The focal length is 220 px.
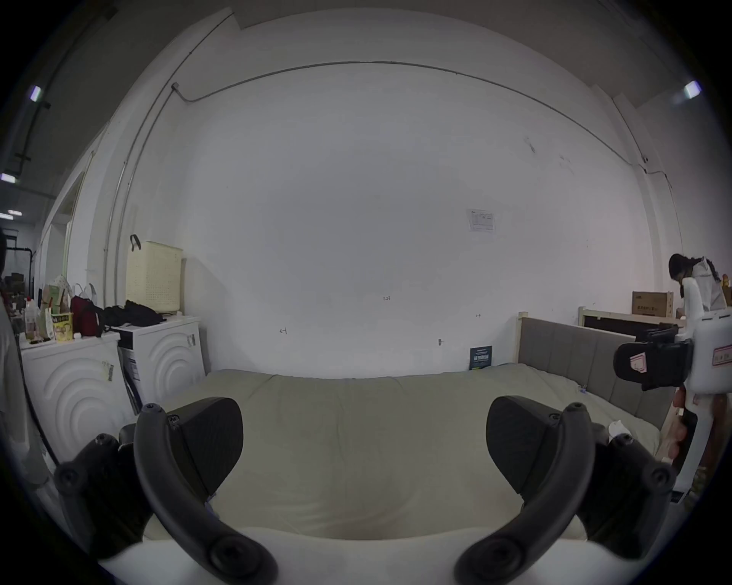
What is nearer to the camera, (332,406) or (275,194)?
(332,406)

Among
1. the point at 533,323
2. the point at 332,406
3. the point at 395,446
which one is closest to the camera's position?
the point at 395,446

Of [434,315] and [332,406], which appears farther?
[434,315]

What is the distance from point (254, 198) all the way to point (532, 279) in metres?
2.052

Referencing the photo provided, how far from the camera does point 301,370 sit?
4.142 ft

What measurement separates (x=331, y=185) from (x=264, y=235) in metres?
0.535

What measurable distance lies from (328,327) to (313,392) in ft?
1.320

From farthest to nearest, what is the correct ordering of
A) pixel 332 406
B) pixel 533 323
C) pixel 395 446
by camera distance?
1. pixel 533 323
2. pixel 332 406
3. pixel 395 446

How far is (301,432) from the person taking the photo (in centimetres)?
65.1

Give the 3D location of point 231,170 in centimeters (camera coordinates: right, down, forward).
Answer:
(-101.8, -93.1, 125.4)

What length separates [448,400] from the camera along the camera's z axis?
2.868 ft

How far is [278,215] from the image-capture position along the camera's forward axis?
126.4 cm

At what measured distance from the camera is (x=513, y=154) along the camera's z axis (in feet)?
4.214

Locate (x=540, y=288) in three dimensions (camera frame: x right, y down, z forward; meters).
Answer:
(1.311, -0.035, 1.291)

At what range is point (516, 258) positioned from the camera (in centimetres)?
129.0

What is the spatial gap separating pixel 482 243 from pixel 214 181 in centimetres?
199.9

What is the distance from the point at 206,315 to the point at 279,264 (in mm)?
681

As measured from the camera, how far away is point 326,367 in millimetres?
1265

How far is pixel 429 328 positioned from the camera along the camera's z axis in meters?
1.283

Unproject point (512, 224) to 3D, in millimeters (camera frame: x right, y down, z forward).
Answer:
(1059, -497, 1288)

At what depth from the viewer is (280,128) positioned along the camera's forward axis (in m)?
1.258

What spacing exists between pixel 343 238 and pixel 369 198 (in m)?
0.303

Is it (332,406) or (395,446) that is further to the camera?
(332,406)
